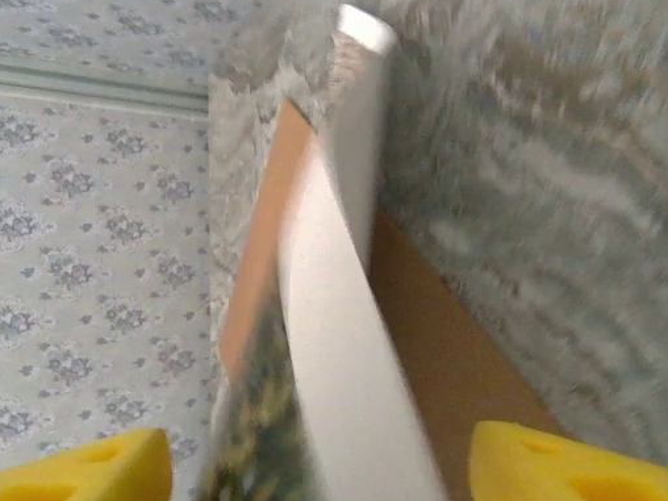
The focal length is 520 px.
<question>Which is more close to camera, point (625,267) or point (8,197)?</question>
<answer>point (625,267)</answer>
